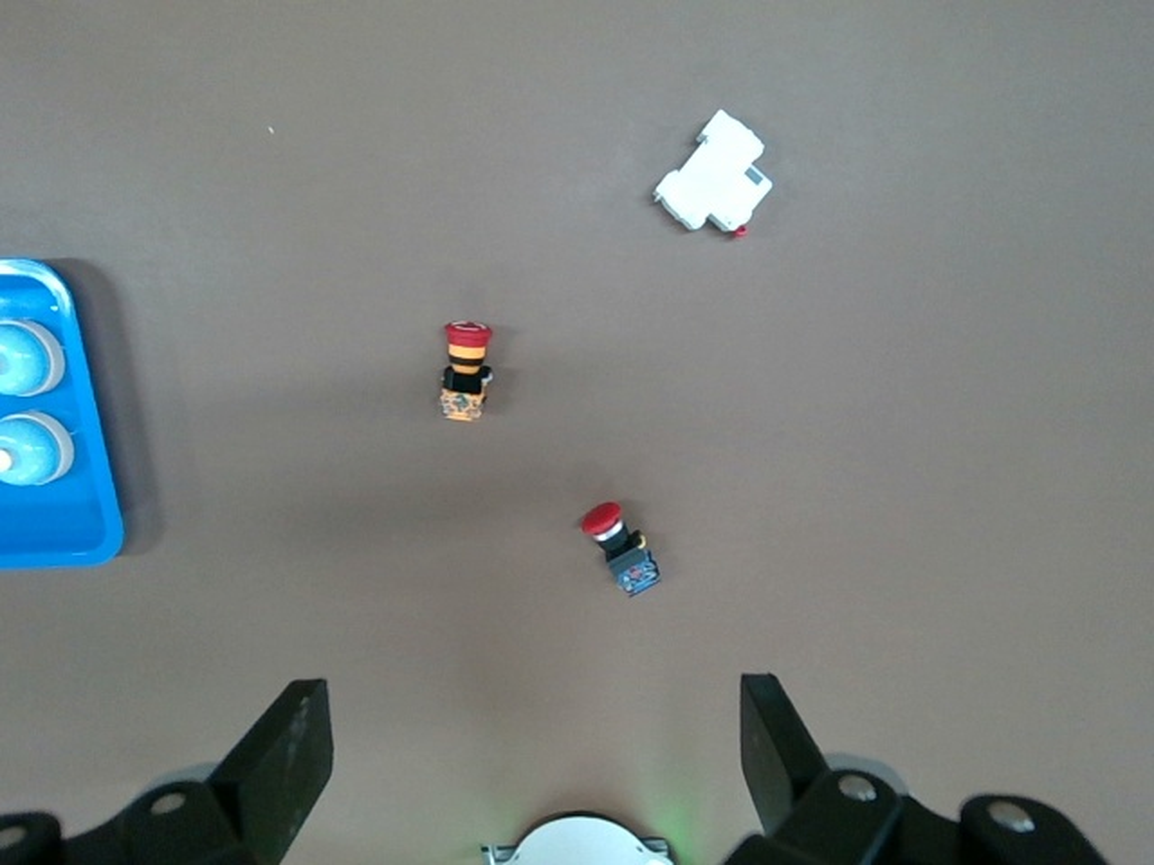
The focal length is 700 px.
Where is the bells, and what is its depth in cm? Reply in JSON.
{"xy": [22, 357], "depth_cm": 56.1}
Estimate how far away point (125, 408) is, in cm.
60.5
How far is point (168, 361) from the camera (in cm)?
59.4
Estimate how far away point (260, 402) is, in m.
0.60
